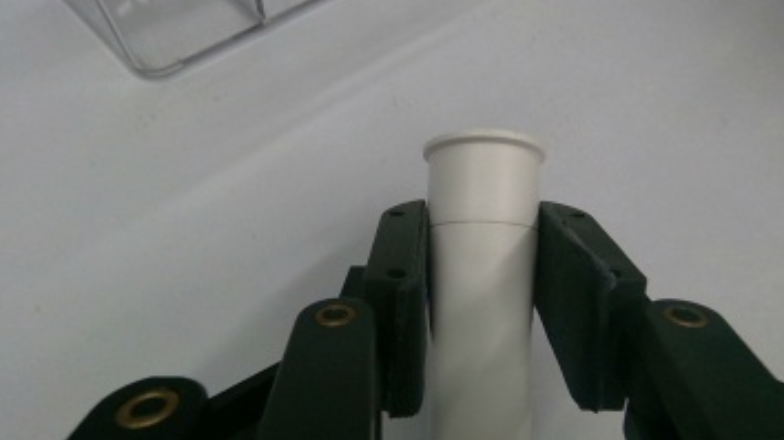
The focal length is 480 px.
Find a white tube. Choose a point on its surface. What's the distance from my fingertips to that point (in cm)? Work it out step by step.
Where the fingertips would meet: pixel (490, 270), depth: about 11.4 cm
White tube: pixel (486, 262), depth: about 9.3 cm
Ahead = object depth - fingertip depth = 9.3 - 11.4 = -2.1 cm
Right of the fingertips: about -0.3 cm
Down from the fingertips: about -0.3 cm
Distance = sqrt(ahead^2 + right^2 + down^2) = sqrt((-2.1)^2 + (-0.3)^2 + (-0.3)^2) = 2.1 cm
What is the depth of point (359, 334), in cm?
6.7
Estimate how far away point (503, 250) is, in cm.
9.4
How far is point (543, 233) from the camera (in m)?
0.097
